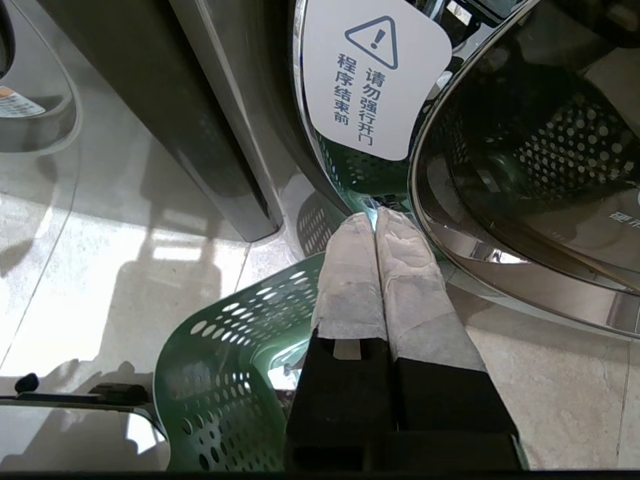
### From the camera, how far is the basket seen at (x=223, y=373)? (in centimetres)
About 56.3 cm.

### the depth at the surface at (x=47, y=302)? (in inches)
About 30.2 in.

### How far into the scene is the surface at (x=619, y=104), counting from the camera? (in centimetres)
About 16.1 cm.

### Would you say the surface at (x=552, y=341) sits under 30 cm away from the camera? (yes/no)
No.

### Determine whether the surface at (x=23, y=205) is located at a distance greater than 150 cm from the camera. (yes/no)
No.

